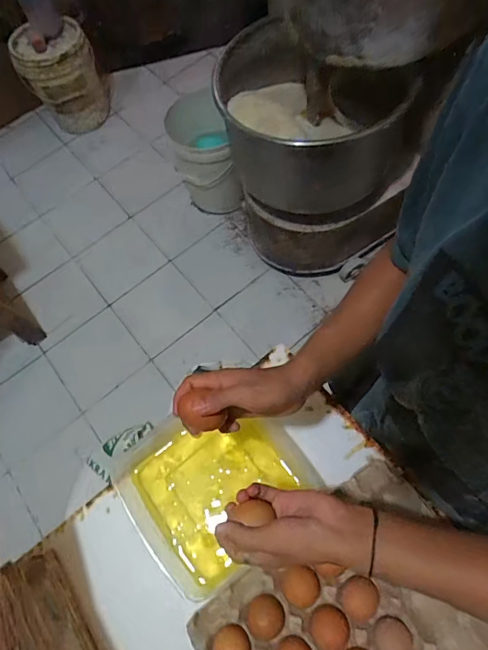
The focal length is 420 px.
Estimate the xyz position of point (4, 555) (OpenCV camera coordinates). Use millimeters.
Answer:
(-704, 680, 1226)

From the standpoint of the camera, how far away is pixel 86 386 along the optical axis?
1.469m

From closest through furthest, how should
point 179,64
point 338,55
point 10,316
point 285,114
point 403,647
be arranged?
point 403,647
point 338,55
point 285,114
point 10,316
point 179,64

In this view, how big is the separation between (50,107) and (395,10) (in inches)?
61.97

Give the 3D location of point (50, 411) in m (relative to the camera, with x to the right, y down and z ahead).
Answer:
(-0.674, 0.302, 1.451)

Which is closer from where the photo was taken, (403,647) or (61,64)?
(403,647)

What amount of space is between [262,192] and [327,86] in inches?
12.85

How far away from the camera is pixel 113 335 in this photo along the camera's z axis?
60.12 inches

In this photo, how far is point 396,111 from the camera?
0.952 meters

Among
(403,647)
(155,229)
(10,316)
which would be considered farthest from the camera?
(155,229)

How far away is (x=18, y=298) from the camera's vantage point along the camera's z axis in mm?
1553

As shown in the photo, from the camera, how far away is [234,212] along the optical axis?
171.4 centimetres

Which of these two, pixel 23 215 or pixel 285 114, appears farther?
pixel 23 215

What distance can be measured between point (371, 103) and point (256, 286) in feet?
2.263

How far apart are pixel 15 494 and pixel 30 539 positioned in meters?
0.160

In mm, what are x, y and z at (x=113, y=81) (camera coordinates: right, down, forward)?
(-639, -1188, 2035)

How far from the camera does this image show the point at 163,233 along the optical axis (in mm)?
1752

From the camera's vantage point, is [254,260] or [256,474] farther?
[254,260]

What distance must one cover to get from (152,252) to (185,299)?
1.068 ft

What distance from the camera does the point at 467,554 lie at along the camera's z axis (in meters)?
0.353

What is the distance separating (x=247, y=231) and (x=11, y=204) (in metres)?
1.033

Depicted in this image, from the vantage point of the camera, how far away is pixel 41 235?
75.07 inches

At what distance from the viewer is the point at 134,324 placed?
1.541m
